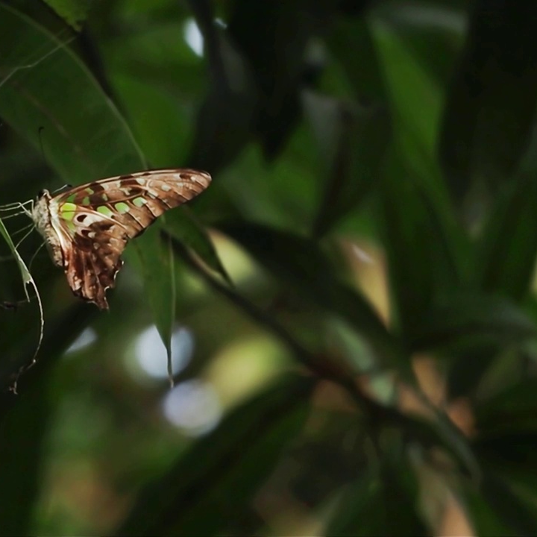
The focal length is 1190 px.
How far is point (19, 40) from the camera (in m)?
0.357
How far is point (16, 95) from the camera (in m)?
0.360
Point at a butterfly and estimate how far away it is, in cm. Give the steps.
Location: (106, 221)
Edge pixels: (52, 256), (198, 170)
Apparent size = √((198 − 52)² + (256 − 170)²) = 169 px
Physical size ≈ 4.7 cm
Distance = focal length × physical size ÷ apparent size = 1190 × 4.7 ÷ 169 = 33.1 cm
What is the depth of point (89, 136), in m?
0.365
